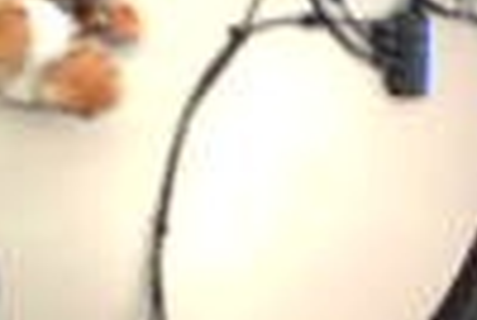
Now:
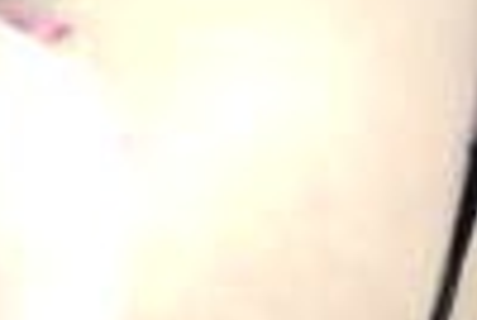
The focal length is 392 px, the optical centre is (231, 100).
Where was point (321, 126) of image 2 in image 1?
[27, 244]
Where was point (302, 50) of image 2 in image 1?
[9, 218]
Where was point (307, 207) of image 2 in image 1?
[32, 275]
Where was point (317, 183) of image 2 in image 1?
[33, 266]
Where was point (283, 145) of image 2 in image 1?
[12, 253]
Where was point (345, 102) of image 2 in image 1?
[36, 233]
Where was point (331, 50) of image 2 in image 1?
[22, 214]
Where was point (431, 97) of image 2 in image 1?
[97, 218]
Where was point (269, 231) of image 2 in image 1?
[17, 285]
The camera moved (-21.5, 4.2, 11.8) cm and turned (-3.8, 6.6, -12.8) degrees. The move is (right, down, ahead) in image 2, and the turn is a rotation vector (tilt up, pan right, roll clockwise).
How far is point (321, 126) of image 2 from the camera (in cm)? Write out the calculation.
Match in image 1: (27, 244)
Lens distortion: too large to triangulate
Depth ≈ 11.0 cm
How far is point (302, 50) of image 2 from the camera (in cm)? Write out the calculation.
Match in image 1: (9, 218)
Lens distortion: too large to triangulate
Depth ≈ 10.5 cm
